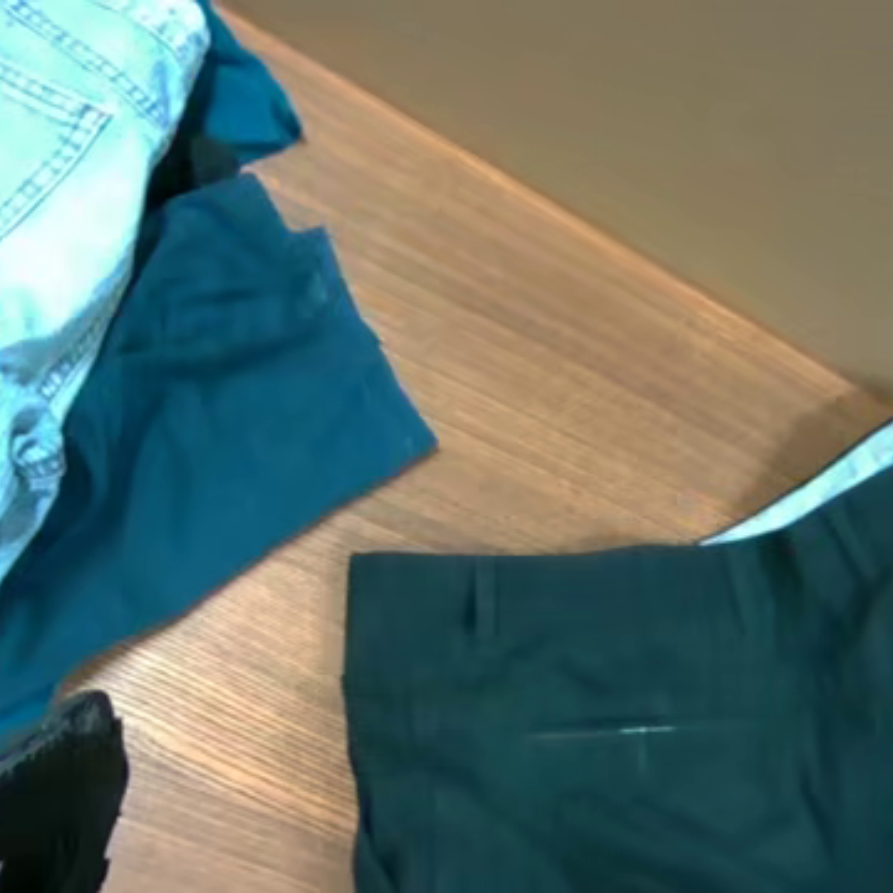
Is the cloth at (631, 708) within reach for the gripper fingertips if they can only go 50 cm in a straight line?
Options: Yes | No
Yes
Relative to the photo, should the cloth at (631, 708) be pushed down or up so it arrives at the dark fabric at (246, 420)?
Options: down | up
up
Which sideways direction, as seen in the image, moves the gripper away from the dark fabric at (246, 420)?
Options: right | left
right
